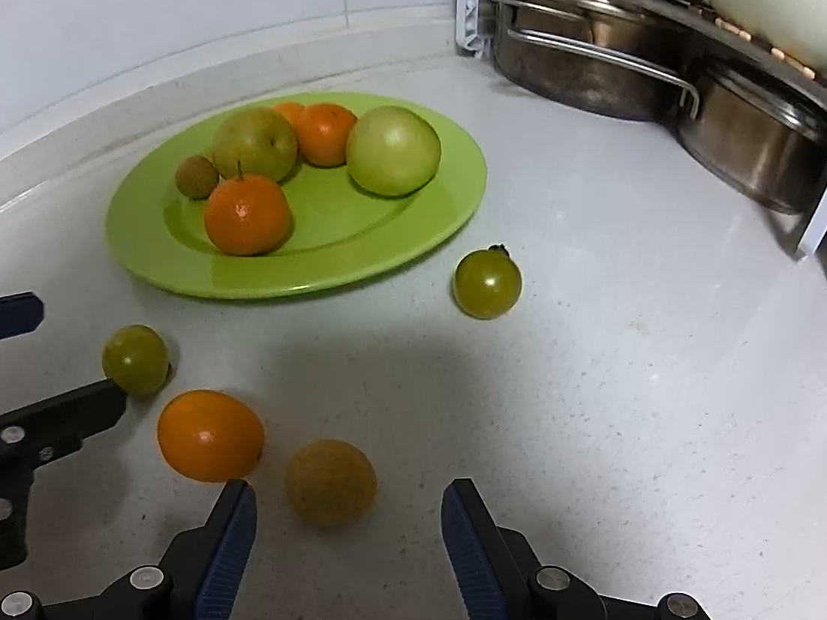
| the small tan round fruit seen at (332,486) breadth | 28 mm. |
| est. distance the green apple seen at (394,151) to the small tan round fruit seen at (332,486) | 164 mm. |
| depth to the small tan round fruit seen at (332,486) | 132 mm. |
| the green apple seen at (394,151) depth from viewpoint | 210 mm. |
